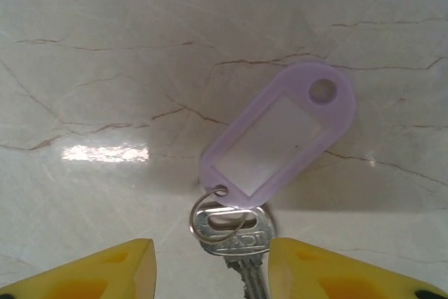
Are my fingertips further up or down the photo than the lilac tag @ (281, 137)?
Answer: down
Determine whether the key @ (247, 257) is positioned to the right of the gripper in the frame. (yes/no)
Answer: yes
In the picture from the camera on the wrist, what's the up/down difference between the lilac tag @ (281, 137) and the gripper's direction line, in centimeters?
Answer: 2.8 cm up
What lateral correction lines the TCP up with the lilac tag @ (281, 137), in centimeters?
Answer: 1.9 cm right
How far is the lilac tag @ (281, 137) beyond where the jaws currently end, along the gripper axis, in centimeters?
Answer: 1.4 cm
